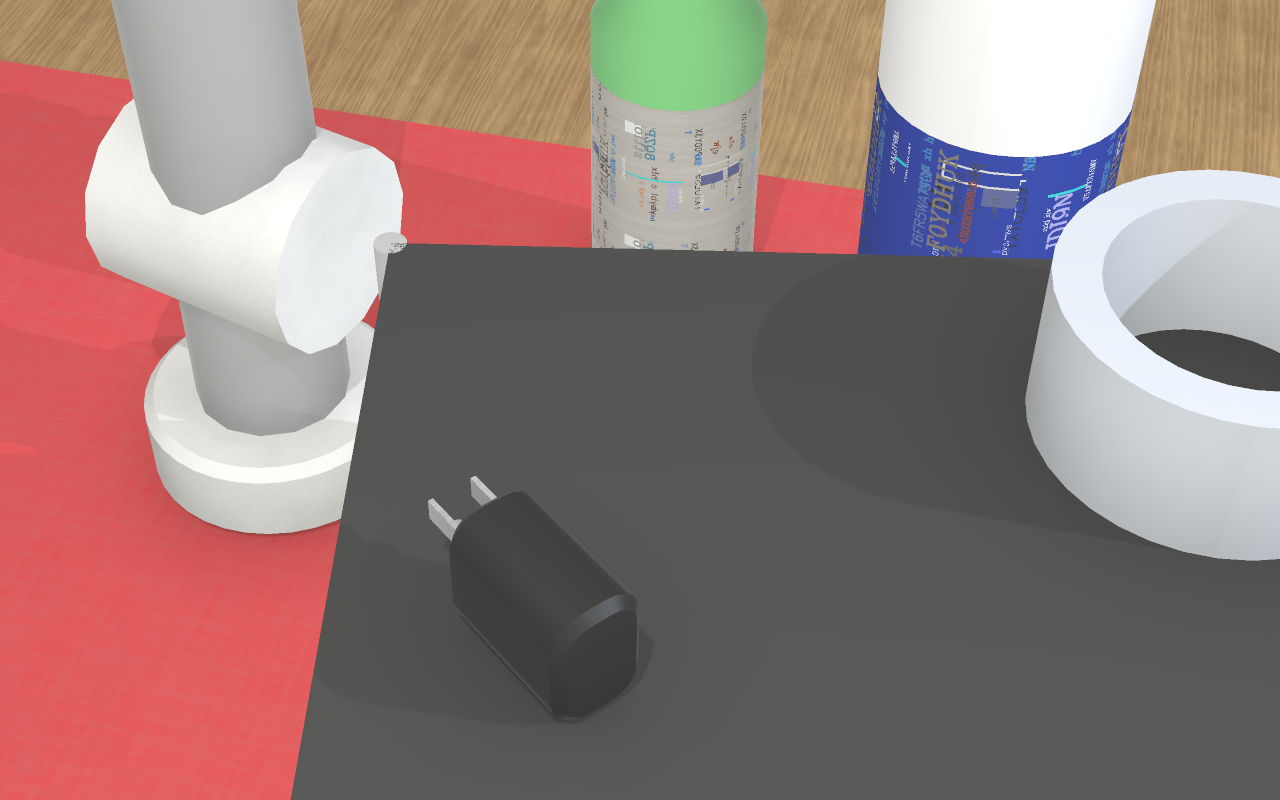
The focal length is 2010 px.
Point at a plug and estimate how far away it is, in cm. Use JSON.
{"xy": [541, 601], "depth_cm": 46.1}
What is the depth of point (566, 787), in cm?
46.7
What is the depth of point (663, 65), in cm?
73.5
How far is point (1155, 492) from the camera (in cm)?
51.3
